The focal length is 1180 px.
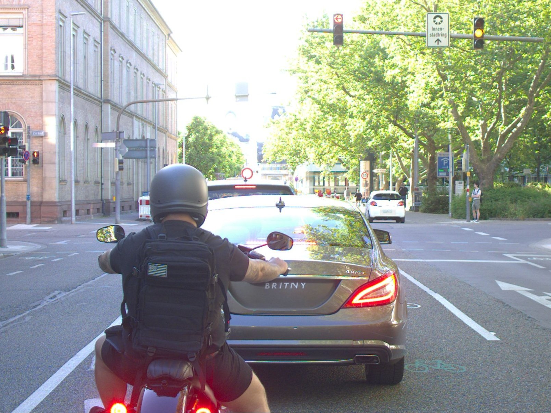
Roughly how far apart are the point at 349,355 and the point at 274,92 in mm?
44209

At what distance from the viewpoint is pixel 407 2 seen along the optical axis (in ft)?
190

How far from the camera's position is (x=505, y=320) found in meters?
13.6

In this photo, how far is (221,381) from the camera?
4985mm

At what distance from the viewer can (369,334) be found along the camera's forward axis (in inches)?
312

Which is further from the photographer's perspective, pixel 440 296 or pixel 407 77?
pixel 407 77

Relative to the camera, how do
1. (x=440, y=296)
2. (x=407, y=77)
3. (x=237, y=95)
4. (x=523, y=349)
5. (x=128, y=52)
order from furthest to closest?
(x=128, y=52) > (x=407, y=77) > (x=237, y=95) > (x=440, y=296) > (x=523, y=349)

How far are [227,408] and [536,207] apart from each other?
162 feet

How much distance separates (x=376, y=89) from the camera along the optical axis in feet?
230

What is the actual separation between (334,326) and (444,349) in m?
3.45

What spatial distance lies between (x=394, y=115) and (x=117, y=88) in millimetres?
18672

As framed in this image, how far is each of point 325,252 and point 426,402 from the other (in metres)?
1.28

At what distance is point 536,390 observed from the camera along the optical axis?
354 inches

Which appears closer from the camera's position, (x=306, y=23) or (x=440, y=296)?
(x=440, y=296)

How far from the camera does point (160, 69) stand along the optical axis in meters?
79.8

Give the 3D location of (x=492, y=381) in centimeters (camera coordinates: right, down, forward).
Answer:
(172, 138, 935)

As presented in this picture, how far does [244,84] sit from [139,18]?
20.0 m

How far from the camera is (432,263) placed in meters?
23.8

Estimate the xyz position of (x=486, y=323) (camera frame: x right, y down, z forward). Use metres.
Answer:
(2.39, 1.31, 13.33)

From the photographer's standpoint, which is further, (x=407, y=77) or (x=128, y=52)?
(x=128, y=52)

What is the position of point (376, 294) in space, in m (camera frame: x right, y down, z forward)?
(0.69, 0.59, 8.03)

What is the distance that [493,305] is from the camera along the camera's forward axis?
50.7 ft

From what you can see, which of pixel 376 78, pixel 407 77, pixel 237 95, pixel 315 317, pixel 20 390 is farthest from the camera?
pixel 376 78
